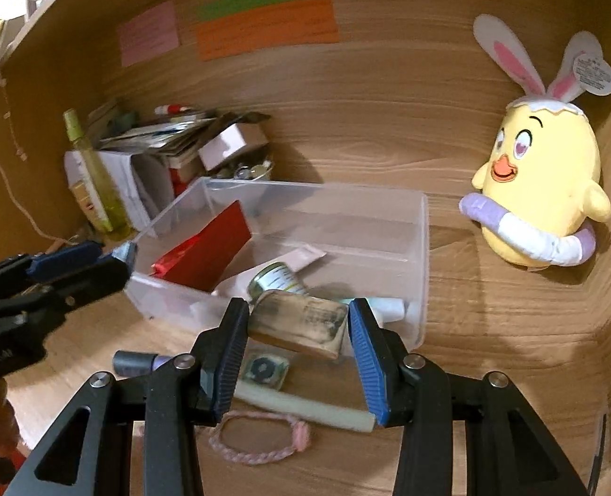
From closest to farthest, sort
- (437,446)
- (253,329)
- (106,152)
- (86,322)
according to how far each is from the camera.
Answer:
(437,446) → (253,329) → (86,322) → (106,152)

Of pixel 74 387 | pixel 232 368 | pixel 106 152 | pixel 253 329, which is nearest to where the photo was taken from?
pixel 232 368

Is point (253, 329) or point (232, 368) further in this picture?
point (253, 329)

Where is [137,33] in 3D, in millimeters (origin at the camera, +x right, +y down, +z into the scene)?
(-282, -361, 329)

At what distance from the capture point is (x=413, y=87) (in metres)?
0.299

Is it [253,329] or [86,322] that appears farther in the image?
[86,322]

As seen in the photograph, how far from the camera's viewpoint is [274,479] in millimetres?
151

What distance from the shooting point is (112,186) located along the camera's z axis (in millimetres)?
357

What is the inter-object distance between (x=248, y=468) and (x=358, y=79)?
1.354 ft

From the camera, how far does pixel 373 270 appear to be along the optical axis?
294 mm

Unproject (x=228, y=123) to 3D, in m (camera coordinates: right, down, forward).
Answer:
(-0.103, -0.166, 0.353)

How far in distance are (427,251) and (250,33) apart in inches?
13.76

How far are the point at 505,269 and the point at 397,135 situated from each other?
0.215 meters

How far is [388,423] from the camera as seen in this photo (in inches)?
2.56

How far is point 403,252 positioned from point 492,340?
0.135 meters

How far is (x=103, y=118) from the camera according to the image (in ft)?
1.260

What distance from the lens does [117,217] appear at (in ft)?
1.262

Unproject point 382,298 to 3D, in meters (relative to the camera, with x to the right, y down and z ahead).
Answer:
(0.067, 0.045, 0.245)

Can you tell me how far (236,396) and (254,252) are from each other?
0.175m

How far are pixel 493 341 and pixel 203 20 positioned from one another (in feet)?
1.715

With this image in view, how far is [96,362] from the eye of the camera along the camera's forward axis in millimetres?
229

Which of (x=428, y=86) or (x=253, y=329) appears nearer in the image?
(x=253, y=329)

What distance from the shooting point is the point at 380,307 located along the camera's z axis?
0.236 m
